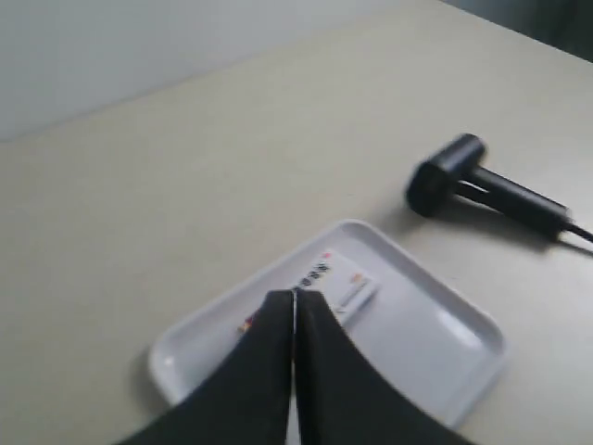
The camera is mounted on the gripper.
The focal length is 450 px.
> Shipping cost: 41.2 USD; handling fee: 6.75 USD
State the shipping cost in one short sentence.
The shipping cost is 41.2 USD.
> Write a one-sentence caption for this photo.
A shallow white tray holding a small white box sits on a table near a black corded device.
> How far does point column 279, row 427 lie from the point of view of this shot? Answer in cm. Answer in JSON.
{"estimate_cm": 6.3}
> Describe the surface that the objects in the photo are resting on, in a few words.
a plain, light beige tabletop
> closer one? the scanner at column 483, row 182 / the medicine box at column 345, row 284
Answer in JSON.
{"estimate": "medicine box"}
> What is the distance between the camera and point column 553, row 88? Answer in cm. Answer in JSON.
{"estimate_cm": 72.0}
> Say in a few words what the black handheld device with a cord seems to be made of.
black plastic
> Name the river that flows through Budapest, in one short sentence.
The Danube flows through Budapest.
